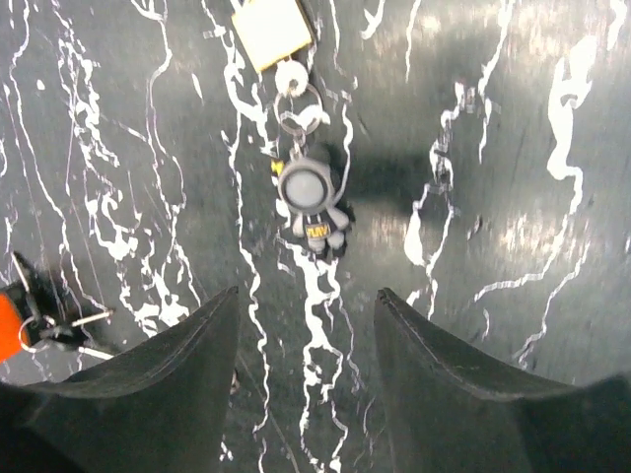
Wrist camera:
**Question:** How far is the key from where the picture was taken? Measure in cm. Round it.
**Answer:** It's 20 cm away.

**Question:** Depth to the brass lock, please. Measure in cm. Round it.
**Answer:** About 19 cm from the camera.

**Question:** i need the depth for the bench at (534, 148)
Measure in cm. Round it.
**Answer:** I'd estimate 18 cm.

**Question:** Quick check: the key wider than 3 cm? Write 1 for yes and 0 for no.
**Answer:** 0

